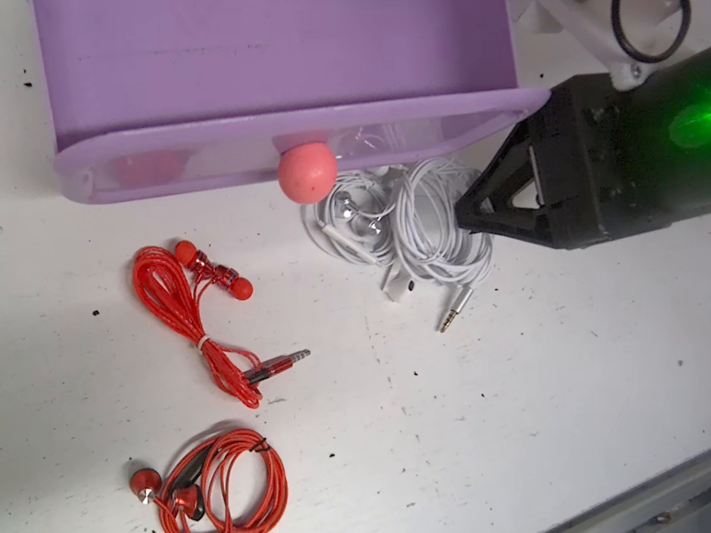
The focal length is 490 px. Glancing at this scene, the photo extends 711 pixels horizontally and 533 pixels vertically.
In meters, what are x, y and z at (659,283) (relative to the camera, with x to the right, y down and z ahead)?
(0.200, 0.016, 0.422)

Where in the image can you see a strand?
(182,291)

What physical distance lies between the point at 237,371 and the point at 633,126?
0.20m

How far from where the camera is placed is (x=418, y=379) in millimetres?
311

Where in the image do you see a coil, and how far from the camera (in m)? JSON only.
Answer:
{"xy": [231, 497], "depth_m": 0.240}

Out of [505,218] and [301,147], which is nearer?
[301,147]

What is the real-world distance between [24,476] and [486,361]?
0.895 ft

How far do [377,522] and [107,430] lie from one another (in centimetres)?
15.5

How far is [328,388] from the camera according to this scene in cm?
28.3

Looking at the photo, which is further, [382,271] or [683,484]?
[683,484]

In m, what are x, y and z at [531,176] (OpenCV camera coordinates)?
(0.085, -0.041, 0.303)

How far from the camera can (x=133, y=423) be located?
0.23 m

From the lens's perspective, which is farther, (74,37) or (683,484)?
(683,484)

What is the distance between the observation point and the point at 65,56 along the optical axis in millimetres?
187

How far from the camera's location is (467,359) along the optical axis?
0.33 metres

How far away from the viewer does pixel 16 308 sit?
21.5cm

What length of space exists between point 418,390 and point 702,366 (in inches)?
8.69

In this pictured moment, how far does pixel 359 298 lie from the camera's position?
0.31 meters

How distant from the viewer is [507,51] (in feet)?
0.82
